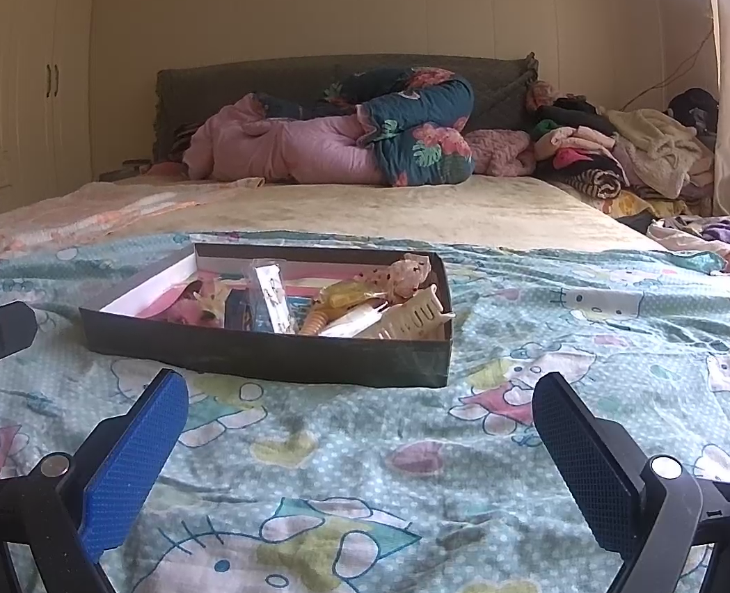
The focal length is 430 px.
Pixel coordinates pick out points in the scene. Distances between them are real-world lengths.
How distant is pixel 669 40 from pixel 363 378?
2728 mm

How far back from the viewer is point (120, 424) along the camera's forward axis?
0.08m

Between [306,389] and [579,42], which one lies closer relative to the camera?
[306,389]

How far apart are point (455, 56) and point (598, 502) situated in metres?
2.45

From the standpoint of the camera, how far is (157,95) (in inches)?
84.38

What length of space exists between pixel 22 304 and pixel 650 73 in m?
2.90

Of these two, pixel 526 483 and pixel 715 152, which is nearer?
pixel 526 483

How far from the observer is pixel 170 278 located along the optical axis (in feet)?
1.49

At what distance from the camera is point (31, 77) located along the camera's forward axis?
178.4cm

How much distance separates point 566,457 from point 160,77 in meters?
2.74

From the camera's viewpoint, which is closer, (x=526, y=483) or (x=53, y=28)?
(x=526, y=483)

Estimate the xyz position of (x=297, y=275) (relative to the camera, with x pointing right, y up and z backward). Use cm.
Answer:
(-7.9, 2.4, -50.0)

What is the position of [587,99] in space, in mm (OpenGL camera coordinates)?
(1300, 1109, -2040)

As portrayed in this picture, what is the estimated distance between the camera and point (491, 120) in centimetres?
194.8

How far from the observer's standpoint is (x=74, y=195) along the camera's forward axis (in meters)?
1.32

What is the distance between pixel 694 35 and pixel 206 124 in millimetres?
2615

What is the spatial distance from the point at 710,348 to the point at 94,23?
3.54m

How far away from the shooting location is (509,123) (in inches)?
76.62

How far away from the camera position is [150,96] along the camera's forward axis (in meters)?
2.33

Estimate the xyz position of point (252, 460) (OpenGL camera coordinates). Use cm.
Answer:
(-6.2, -9.2, -22.1)

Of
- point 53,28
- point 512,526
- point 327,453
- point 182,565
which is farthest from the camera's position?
point 53,28

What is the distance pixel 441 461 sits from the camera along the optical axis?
0.736 feet

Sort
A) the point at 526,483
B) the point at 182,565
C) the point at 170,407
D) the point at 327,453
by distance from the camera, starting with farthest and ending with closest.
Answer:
the point at 327,453
the point at 526,483
the point at 182,565
the point at 170,407
